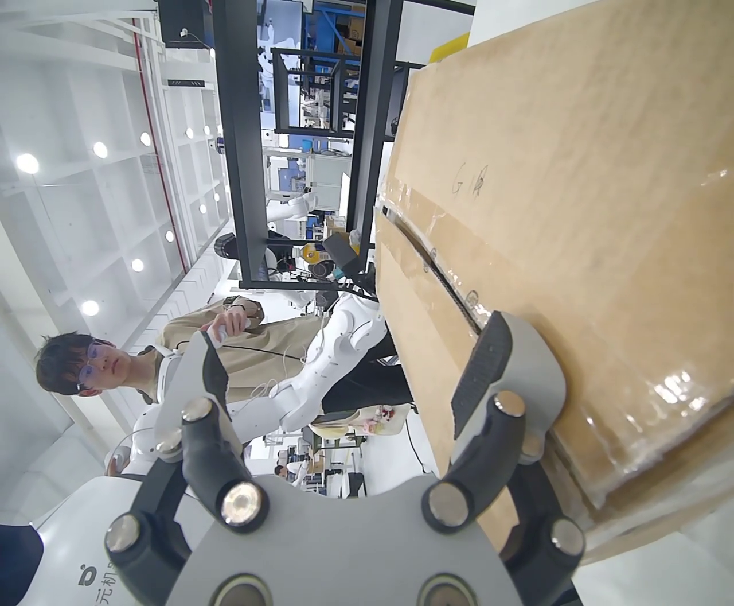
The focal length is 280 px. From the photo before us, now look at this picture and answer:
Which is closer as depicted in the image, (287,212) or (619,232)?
(619,232)

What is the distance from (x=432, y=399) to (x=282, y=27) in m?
3.574

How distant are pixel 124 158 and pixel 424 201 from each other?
16.785 ft

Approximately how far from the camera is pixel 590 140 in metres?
0.073

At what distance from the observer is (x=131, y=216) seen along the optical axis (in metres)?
3.819

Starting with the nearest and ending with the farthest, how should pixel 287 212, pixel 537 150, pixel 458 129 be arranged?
pixel 537 150 < pixel 458 129 < pixel 287 212

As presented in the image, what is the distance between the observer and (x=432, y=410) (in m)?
0.175

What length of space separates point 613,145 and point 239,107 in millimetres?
742

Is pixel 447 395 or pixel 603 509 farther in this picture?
pixel 447 395

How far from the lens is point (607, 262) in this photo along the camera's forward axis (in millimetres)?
69

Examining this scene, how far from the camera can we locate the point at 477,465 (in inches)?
2.48

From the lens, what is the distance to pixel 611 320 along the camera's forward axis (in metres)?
0.067

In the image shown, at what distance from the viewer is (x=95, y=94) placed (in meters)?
3.079

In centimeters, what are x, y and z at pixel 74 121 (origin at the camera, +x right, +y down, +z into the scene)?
(-332.6, -203.2, 286.8)

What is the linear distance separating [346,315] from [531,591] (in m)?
0.473

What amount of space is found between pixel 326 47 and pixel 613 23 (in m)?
3.615

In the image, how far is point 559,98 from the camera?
0.083 m

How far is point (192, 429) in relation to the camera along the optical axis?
0.071 m

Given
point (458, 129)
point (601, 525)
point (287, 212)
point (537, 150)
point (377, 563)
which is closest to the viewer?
point (377, 563)

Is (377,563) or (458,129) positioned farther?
(458,129)

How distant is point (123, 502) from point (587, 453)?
50.0 centimetres

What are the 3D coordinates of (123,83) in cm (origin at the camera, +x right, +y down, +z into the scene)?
(-327.2, -292.5, 344.3)

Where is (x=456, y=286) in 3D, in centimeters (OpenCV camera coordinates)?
(4.8, -0.5, 14.4)
